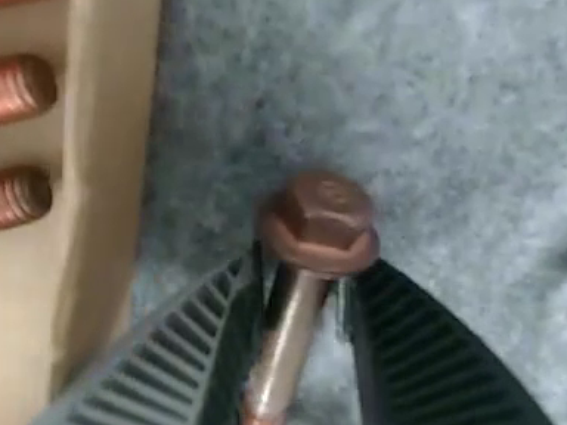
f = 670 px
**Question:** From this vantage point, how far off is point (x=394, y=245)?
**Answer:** Approximately 12.3 centimeters.

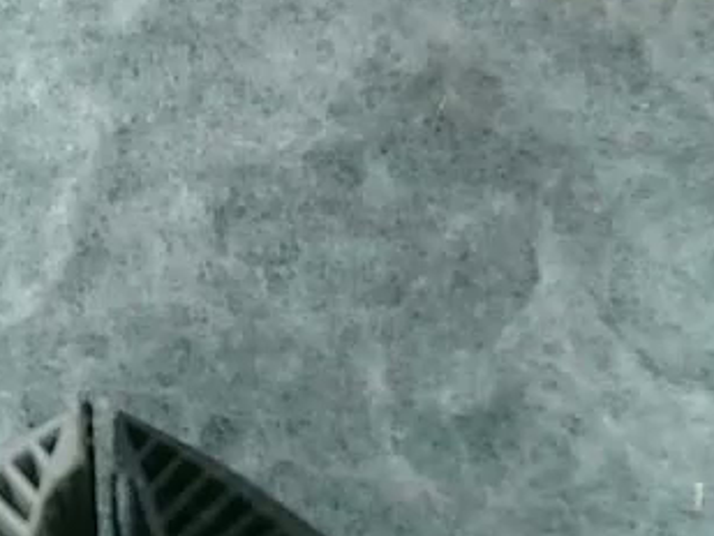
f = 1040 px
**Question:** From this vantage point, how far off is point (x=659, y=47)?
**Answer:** Approximately 17.8 centimeters.

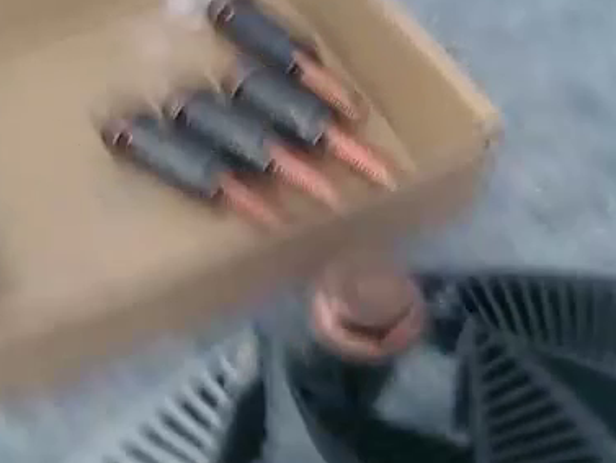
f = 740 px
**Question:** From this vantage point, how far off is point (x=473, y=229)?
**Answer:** Approximately 24.4 centimeters.

